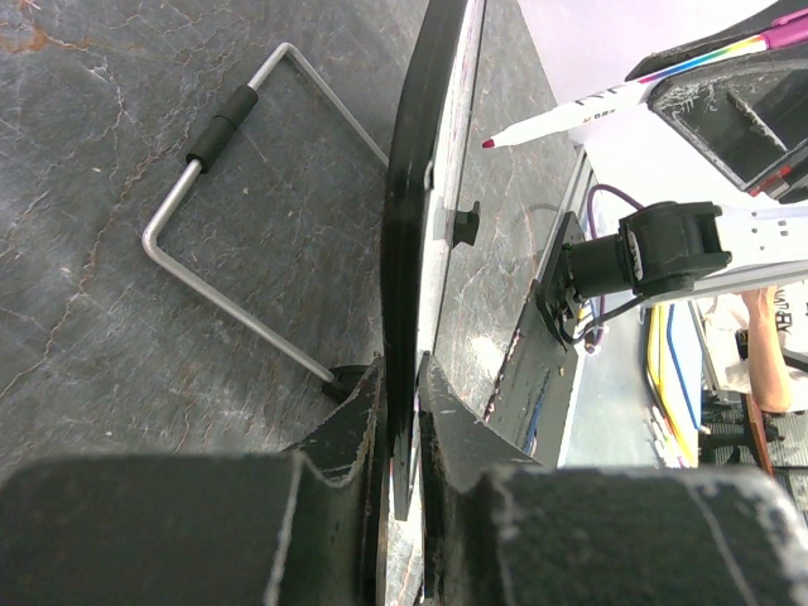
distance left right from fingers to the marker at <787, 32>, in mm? 163 right
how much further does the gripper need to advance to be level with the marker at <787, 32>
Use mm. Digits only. 141
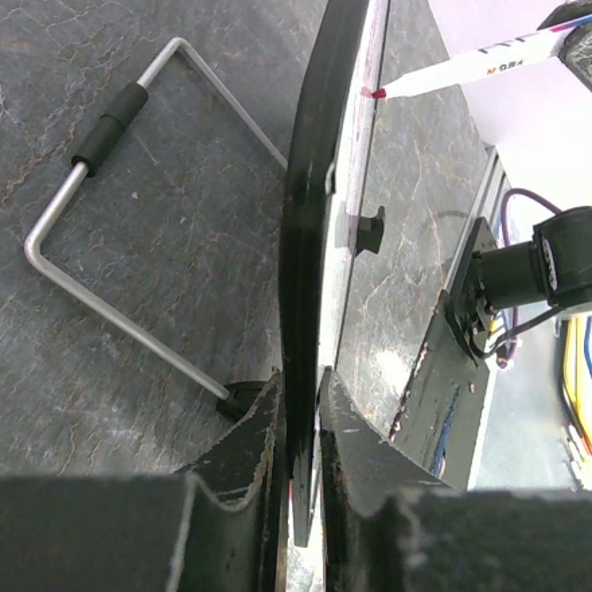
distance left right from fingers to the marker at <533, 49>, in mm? 85 right
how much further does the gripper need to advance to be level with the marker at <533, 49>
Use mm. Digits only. 120
